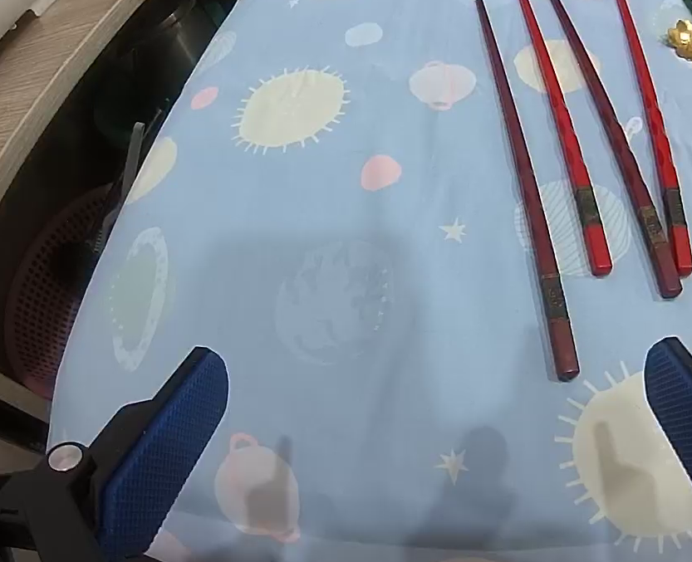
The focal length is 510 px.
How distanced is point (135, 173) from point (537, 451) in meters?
0.552

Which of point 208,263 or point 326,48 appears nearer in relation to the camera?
point 208,263

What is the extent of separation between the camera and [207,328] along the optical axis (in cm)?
21.2

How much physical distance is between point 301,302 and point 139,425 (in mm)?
120

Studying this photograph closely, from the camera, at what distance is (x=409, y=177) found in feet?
0.724

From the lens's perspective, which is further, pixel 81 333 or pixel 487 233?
pixel 81 333

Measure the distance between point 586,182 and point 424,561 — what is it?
0.521ft

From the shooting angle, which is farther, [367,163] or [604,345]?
[367,163]

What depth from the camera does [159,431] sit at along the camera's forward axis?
0.295 ft

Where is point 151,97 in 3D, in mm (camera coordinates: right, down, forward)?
(-264, -228, 608)

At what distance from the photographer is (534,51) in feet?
0.793

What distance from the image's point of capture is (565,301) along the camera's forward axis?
17.3cm

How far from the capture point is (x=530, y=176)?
203 millimetres

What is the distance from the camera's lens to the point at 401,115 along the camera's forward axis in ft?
0.790

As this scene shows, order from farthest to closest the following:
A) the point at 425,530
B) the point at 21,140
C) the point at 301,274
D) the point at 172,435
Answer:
the point at 21,140 > the point at 301,274 > the point at 425,530 > the point at 172,435

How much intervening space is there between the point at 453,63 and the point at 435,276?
0.129 metres

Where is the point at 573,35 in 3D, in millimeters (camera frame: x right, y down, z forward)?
(124, -134, 238)

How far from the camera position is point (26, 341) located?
0.548 meters

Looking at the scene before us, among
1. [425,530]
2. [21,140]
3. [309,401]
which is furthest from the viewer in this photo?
[21,140]

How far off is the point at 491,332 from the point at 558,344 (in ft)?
0.081

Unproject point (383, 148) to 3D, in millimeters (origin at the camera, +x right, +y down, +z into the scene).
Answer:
(17, -62, 233)

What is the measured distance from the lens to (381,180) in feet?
0.735

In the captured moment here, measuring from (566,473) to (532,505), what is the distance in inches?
0.60
